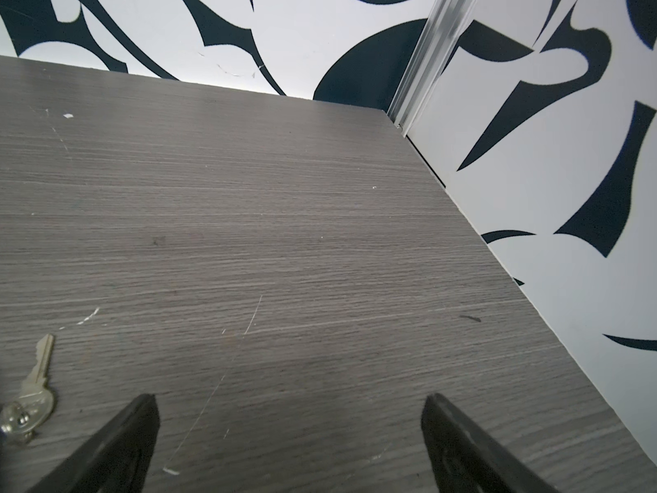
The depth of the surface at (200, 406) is 0.132 m.
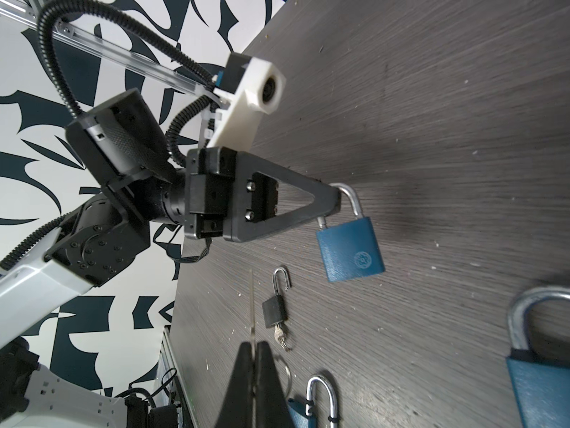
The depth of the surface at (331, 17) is 0.297 m.
